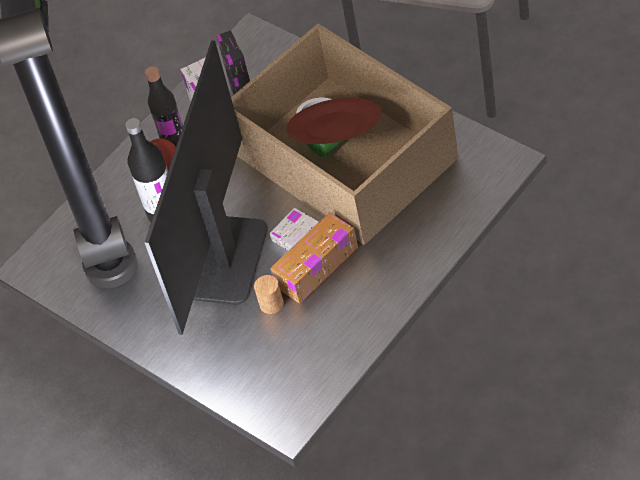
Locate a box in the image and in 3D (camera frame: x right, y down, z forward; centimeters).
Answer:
(314, 257), at (-1.1, 3.6, 380.7)

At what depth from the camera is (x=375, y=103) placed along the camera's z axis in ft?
12.978

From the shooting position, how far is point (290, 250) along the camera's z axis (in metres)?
3.827

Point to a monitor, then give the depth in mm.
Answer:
(194,211), 3710 mm

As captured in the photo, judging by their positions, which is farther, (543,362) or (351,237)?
(543,362)

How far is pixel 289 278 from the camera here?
3784mm

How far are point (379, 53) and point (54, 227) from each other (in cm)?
163.7

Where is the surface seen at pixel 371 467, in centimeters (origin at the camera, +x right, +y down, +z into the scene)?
(12.9, 56.8, 458.0)

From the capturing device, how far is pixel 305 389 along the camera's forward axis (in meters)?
3.702

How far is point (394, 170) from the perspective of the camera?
3824 mm

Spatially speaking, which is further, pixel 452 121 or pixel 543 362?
pixel 543 362

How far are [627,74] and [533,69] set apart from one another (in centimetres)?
26.8

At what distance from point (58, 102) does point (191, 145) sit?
282mm

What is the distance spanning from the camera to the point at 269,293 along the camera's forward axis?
3.771 meters

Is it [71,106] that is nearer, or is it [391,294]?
[391,294]

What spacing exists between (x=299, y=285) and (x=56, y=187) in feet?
5.459

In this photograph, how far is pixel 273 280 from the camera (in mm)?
3789

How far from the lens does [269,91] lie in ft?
13.272

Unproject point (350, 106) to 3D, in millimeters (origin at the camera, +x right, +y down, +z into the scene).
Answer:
(66, -289, 3977)
